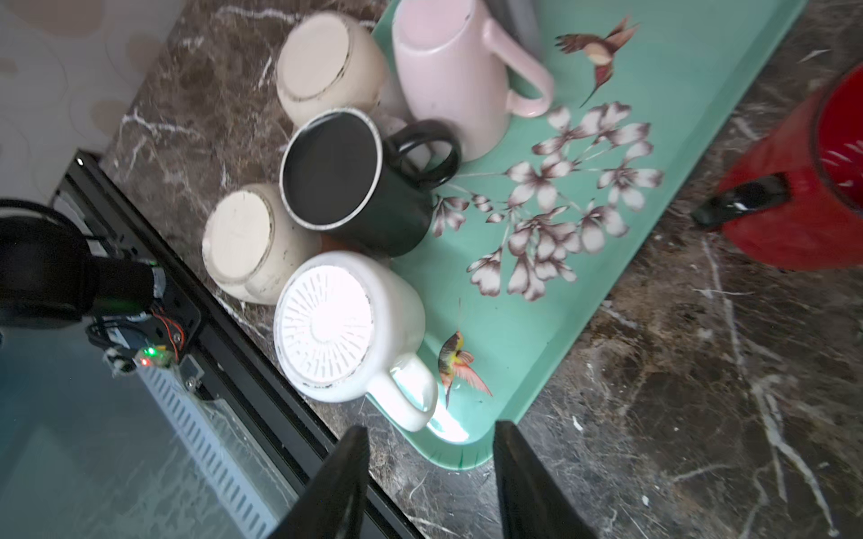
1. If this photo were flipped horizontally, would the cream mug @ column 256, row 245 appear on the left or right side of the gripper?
right
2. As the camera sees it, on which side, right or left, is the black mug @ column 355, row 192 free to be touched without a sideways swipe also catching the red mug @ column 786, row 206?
left
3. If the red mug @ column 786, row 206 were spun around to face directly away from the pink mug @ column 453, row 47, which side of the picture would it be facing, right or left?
right
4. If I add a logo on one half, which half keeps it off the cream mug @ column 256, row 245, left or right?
right
